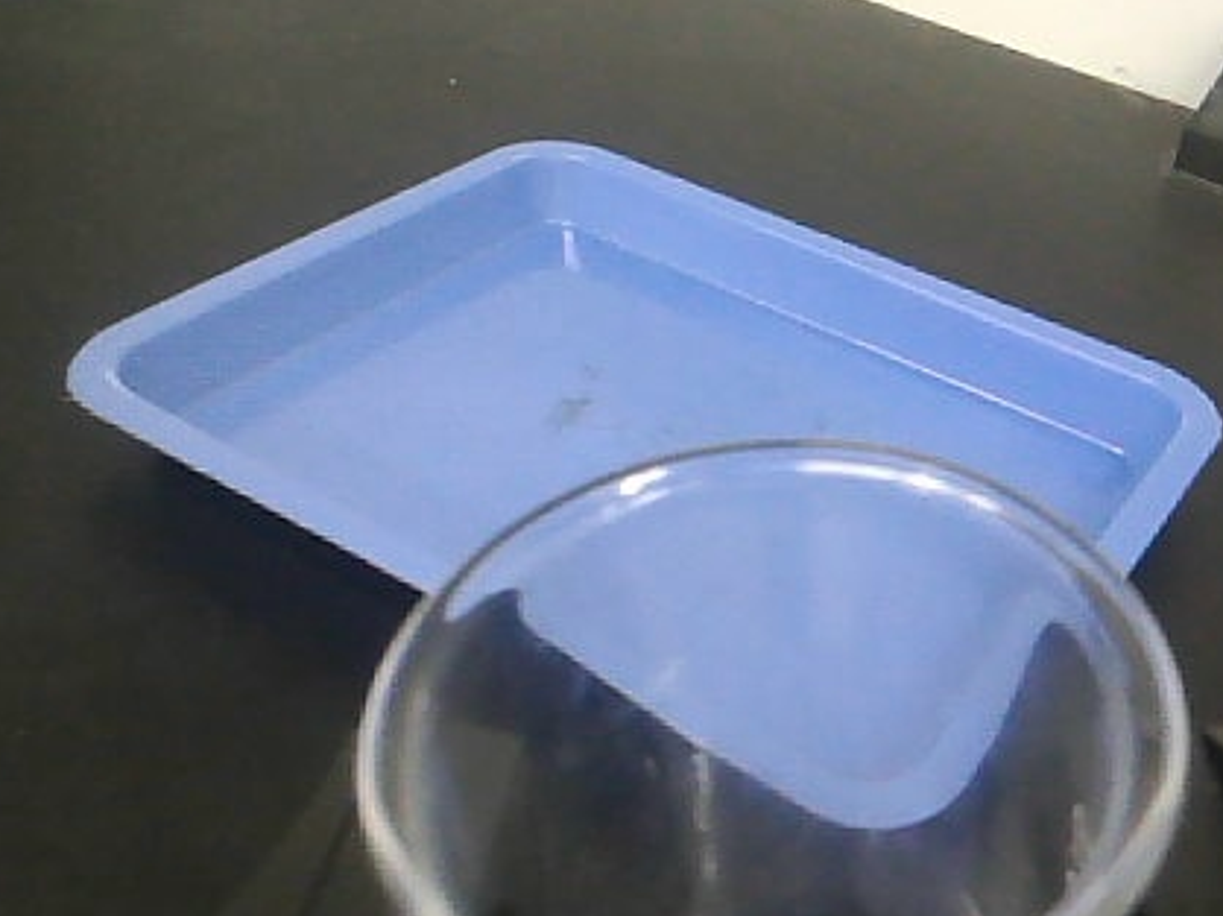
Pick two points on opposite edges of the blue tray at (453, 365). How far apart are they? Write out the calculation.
Actual span: about 36.1 cm
Opposite edges: (68, 377), (1109, 347)
Span in the image = sqrt((1109 - 68)^2 + (377 - 347)^2) = 1041 px
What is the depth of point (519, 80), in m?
0.767
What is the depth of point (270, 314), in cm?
52.6
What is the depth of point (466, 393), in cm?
52.9
